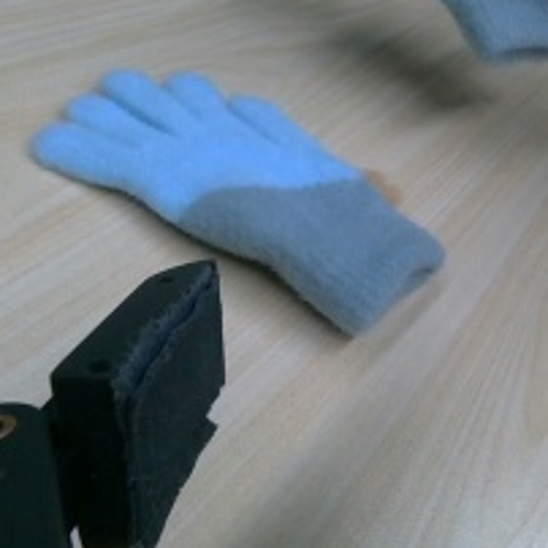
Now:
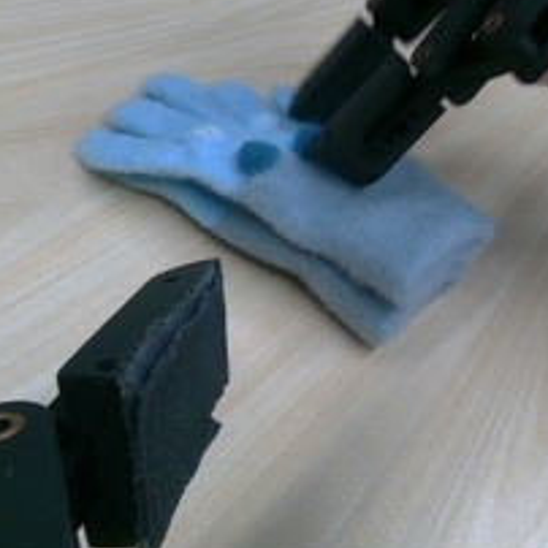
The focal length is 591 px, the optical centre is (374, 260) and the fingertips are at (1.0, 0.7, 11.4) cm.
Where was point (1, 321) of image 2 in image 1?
out of view
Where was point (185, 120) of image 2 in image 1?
[141, 119]
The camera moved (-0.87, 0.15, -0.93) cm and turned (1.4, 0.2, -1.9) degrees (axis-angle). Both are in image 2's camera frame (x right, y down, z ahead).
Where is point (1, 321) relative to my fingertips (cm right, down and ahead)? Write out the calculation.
Match in image 1: out of view, so can't triangulate
Estimated depth ≈ 14.9 cm
Right of the camera = (x − centre x) × depth ÷ focal length = (1 − 374) × 14.9 ÷ 591 = -9.4 cm
Down from the camera = (y − centre y) × depth ÷ focal length = (321 − 260) × 14.9 ÷ 591 = 1.5 cm
Offset = (right, down, depth) − fingertips = (-9.4, 1.5, 14.9) − (1.0, 0.7, 11.4) = (-10.4, 0.8, 3.5) cm
Between the fingers? no
